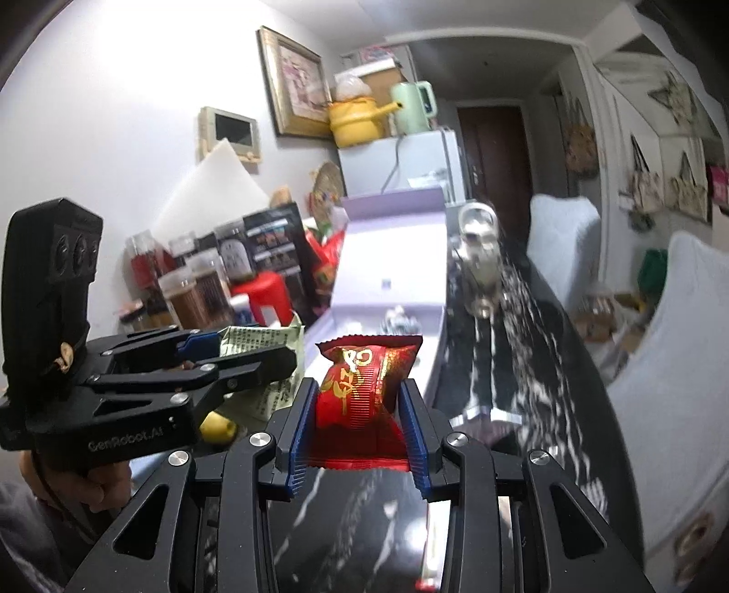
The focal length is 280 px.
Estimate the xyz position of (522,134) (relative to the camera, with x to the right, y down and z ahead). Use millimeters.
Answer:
(2203, -2374, 2757)

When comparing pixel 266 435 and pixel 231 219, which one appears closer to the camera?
pixel 266 435

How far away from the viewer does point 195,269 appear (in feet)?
1.270

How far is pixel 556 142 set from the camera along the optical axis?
84.67 inches

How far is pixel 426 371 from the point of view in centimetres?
41.2

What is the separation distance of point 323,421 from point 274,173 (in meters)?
0.920

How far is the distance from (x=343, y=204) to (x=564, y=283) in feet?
1.804

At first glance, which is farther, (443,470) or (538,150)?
(538,150)

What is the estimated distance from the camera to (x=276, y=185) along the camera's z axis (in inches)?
33.25

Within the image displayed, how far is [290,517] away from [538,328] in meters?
0.492

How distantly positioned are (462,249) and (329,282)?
0.315m

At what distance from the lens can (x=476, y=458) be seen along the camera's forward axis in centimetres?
6.5

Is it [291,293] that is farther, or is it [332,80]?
[332,80]

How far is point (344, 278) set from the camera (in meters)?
0.567

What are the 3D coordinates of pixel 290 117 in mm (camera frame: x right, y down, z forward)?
(-244, -683, 800)

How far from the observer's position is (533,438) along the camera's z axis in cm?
25.7

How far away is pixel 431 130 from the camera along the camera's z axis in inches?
38.11
